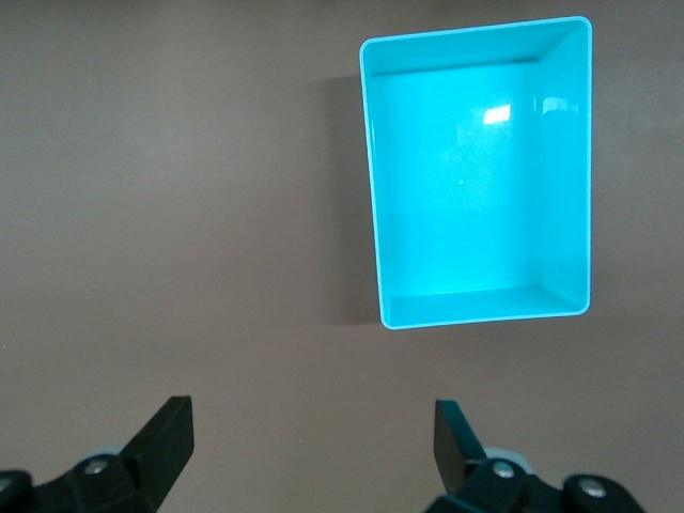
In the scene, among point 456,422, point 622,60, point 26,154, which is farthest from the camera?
point 26,154

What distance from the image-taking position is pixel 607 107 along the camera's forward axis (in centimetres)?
52.8

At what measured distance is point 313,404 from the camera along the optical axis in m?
0.613

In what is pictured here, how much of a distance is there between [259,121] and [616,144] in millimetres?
469

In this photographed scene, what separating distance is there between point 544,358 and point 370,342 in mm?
250

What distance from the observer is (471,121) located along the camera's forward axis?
0.536m

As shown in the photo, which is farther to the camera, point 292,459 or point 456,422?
point 292,459

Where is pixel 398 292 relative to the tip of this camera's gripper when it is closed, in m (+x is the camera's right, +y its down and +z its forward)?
(0.086, -0.012, 0.415)

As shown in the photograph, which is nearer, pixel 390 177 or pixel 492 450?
pixel 390 177

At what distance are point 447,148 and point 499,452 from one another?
450 millimetres

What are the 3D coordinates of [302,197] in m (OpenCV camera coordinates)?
(-0.056, -0.083, 0.561)

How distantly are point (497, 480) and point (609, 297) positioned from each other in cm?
57.6

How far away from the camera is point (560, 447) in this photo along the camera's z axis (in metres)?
0.610

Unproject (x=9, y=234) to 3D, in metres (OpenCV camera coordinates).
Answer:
(-0.477, -0.034, 0.582)

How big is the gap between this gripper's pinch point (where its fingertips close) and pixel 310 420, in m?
0.491

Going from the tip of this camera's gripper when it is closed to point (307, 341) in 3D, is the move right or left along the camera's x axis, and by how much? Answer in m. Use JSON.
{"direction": "left", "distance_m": 0.043}

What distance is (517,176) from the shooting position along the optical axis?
0.546 metres

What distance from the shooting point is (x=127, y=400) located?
621mm

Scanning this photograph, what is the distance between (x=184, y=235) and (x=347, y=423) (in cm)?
36.3

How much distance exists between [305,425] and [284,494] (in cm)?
12.3

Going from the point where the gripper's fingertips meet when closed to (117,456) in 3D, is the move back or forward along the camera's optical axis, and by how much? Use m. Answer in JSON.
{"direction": "back", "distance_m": 0.052}

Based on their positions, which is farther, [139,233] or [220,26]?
[139,233]

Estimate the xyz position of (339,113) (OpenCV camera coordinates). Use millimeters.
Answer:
(-7, -189, 541)

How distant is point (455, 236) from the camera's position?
563 millimetres

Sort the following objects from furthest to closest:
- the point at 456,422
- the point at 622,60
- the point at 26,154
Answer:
the point at 26,154 > the point at 622,60 > the point at 456,422

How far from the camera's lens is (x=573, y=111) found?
45.9cm

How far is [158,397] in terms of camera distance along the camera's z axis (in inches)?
24.36
